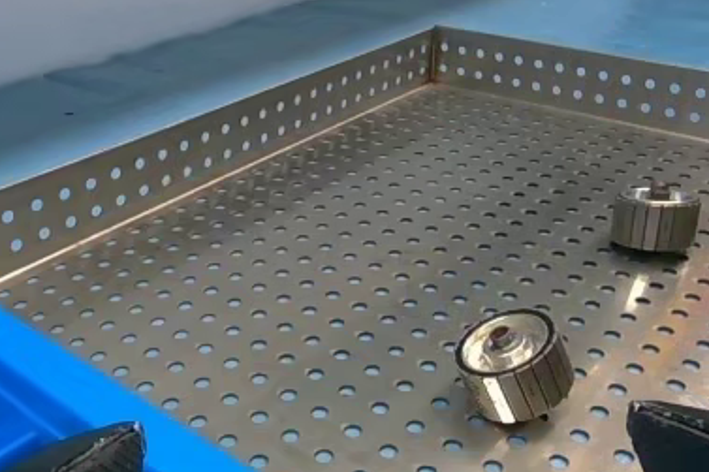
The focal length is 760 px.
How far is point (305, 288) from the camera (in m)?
0.34
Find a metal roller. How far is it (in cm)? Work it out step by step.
Pixel: (512, 360)
Endpoints: (491, 317), (540, 415)
Apparent size = √((540 − 491)² + (415 − 317)²) = 110 px
True size ≈ 4.0 cm
Depth = focal length × true size ÷ apparent size = 760 × 4.0 ÷ 110 = 27.6 cm
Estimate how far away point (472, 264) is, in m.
0.36
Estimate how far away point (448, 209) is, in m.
0.40
